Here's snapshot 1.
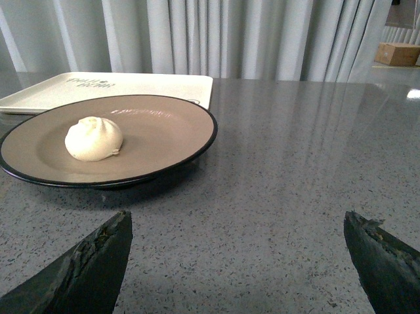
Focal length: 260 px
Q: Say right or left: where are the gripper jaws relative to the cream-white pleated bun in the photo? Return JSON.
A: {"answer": "right"}
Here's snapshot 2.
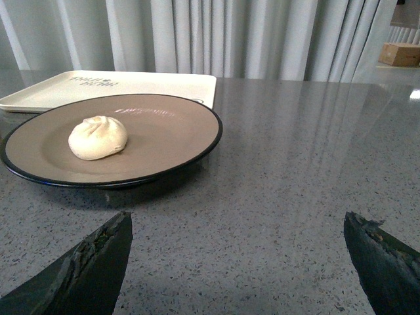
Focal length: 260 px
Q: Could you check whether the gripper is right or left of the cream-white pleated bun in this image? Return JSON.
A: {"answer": "right"}
